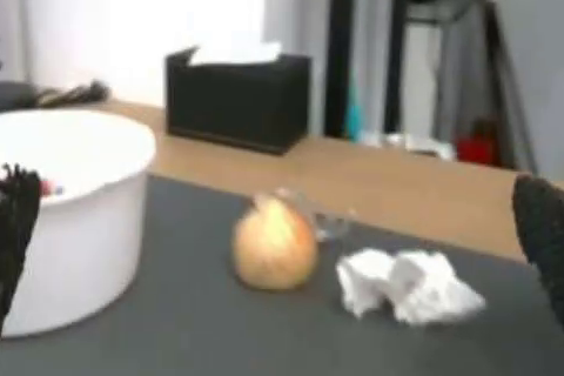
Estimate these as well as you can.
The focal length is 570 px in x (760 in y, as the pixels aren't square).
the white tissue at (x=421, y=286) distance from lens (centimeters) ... 46.6
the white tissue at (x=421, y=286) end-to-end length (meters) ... 0.106
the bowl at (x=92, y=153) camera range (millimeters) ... 611
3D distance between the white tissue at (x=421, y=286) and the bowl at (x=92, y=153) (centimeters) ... 34.8
